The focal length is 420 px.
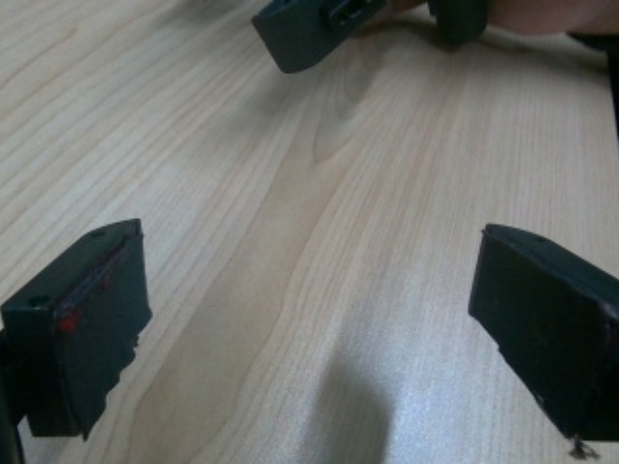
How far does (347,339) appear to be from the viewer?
12.9 centimetres

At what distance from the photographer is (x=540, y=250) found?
0.087 m

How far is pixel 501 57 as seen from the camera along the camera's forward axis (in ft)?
0.821

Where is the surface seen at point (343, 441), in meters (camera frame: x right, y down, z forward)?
(0.009, 0.055, 0.111)

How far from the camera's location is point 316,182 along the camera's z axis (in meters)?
0.163

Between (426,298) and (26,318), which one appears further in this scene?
(426,298)

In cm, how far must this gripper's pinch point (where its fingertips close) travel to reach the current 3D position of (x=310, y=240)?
3.3

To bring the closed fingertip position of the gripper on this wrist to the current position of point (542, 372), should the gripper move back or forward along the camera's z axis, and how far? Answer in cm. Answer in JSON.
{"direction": "back", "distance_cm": 3.1}

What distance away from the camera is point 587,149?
8.42 inches

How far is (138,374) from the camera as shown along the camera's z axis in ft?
0.356

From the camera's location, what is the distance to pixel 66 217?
130 mm

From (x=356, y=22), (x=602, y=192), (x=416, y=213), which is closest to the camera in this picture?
(x=356, y=22)

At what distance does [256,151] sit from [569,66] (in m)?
0.207

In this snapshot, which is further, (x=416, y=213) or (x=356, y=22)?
(x=416, y=213)

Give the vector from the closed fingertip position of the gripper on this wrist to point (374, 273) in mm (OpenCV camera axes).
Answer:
(23, 7, 31)

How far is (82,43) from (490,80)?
8.10 inches

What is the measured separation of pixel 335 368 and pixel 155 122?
11.5 cm

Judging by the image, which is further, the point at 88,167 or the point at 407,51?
the point at 407,51

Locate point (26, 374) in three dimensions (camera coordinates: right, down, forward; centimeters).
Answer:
(-4.1, 2.1, 5.7)

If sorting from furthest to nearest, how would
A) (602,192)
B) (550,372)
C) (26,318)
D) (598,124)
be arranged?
(598,124) > (602,192) > (550,372) > (26,318)

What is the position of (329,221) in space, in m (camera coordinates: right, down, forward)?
(0.007, -0.004, 0.153)

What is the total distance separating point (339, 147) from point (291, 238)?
2.07 inches

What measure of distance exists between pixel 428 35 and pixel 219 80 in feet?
0.432

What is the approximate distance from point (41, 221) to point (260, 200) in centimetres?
7.3

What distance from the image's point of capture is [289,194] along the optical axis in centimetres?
15.7

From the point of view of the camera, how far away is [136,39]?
19.1 cm

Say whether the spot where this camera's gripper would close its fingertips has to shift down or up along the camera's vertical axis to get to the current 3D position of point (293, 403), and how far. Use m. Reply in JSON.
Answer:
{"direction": "down", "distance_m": 0.039}
